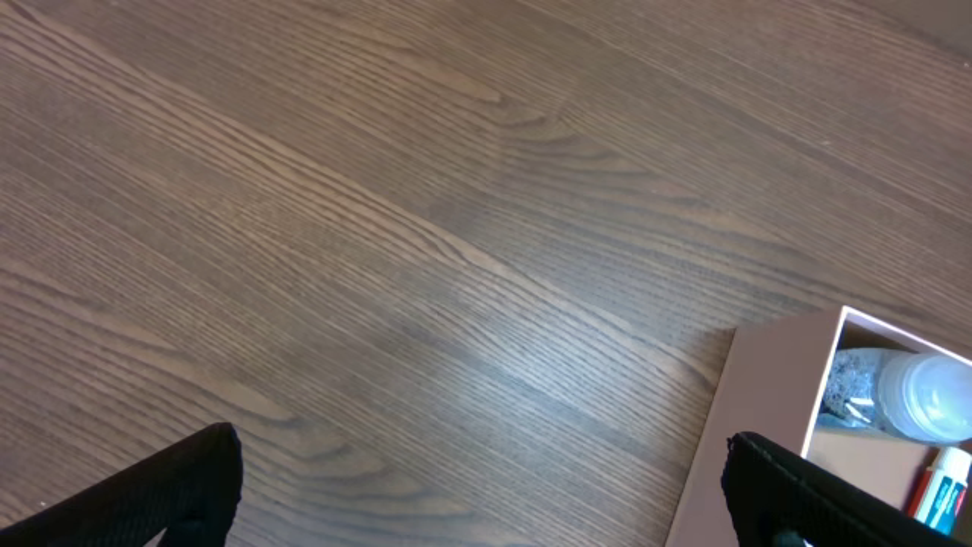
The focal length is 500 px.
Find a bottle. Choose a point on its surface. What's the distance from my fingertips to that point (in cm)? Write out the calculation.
Where the fingertips would meet: at (483, 449), depth ≈ 9.5 cm
Bottle: at (896, 392), depth ≈ 24.1 cm
Ahead = object depth − fingertip depth = 24.1 − 9.5 = 14.6 cm
Right of the fingertips ≈ 20.3 cm
Down from the fingertips ≈ 2.4 cm
Total distance = √(ahead² + right² + down²) = √(14.6² + 20.3² + 2.4²) = 25.1 cm
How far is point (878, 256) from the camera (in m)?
0.39
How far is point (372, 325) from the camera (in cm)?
34.5
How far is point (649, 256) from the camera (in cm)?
37.5
